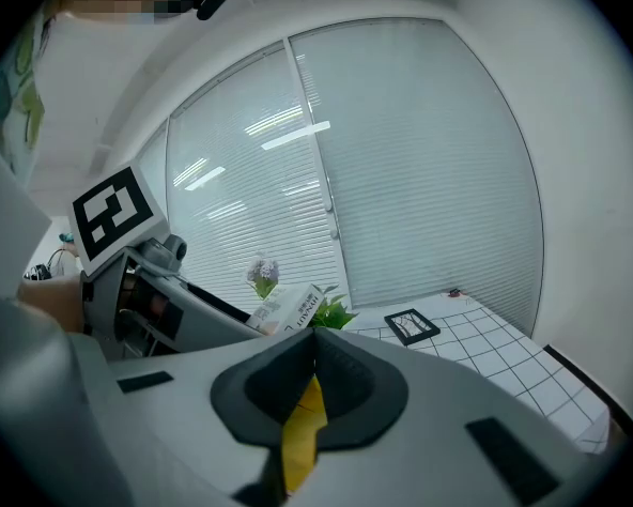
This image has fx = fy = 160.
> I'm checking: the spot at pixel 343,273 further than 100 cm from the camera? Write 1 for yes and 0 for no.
0
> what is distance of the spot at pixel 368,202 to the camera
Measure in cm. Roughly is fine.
Roughly 60 cm.
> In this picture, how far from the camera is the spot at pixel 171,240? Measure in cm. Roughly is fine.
Roughly 12 cm.
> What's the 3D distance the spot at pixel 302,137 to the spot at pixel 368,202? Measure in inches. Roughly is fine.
Roughly 16 in.
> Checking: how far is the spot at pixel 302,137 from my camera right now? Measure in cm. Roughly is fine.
Roughly 62 cm.
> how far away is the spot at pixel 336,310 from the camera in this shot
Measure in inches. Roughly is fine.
Roughly 16 in.
